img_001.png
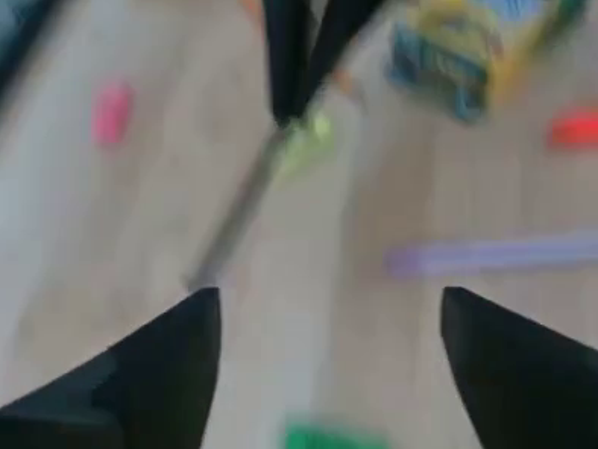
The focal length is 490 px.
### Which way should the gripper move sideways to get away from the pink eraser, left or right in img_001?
right

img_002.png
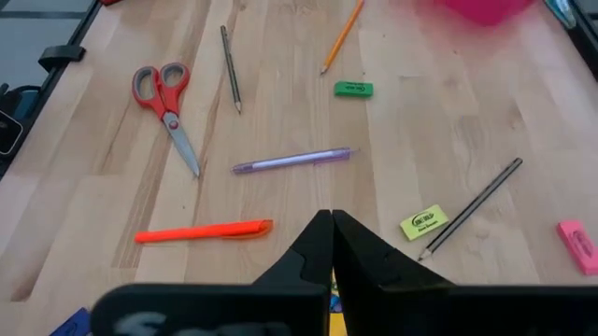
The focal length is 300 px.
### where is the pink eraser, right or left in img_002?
right

